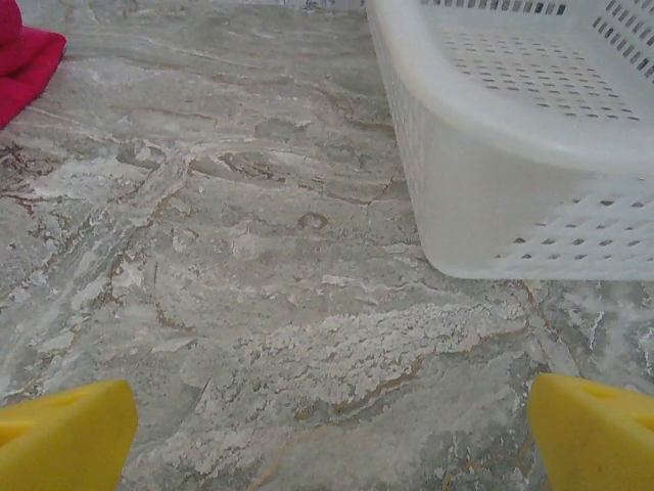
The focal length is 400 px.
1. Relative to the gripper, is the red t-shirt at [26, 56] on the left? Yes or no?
yes
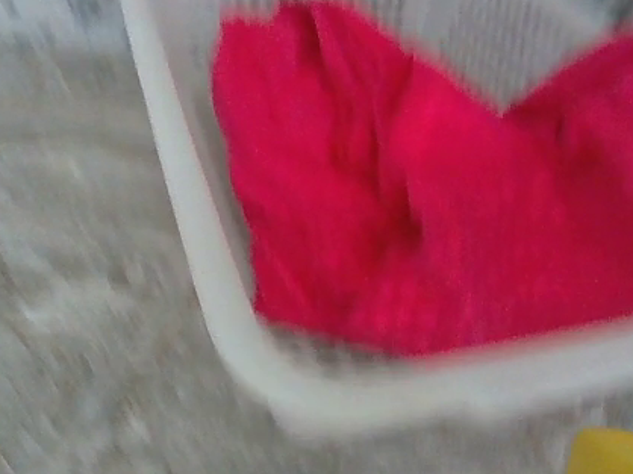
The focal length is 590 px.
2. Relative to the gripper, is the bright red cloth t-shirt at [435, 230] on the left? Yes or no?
no
